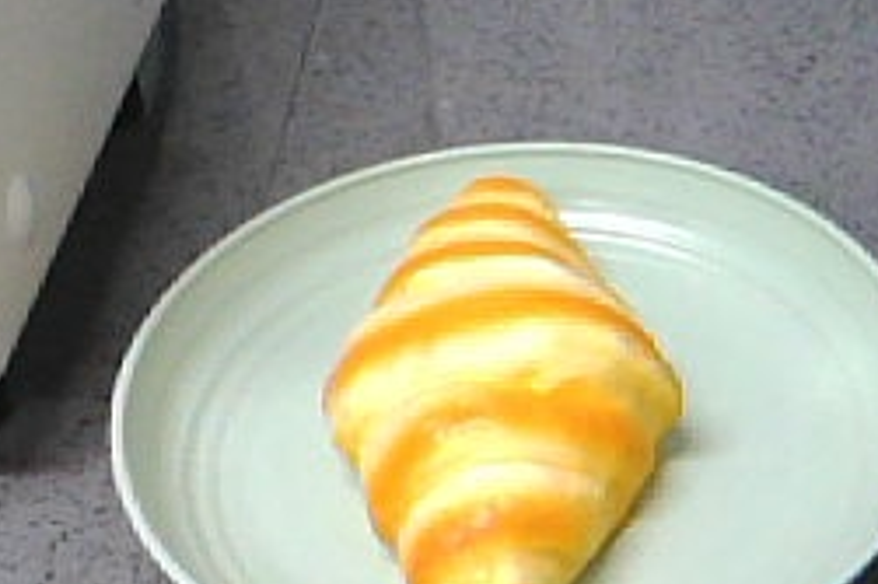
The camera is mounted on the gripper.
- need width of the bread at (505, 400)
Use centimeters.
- Roughly 7.5 cm.
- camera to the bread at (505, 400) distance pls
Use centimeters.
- It's roughly 38.3 cm from the lens.
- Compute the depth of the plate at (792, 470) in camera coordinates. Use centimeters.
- 41.7 cm, roughly.
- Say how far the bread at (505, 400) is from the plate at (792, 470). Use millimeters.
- Around 79 mm.
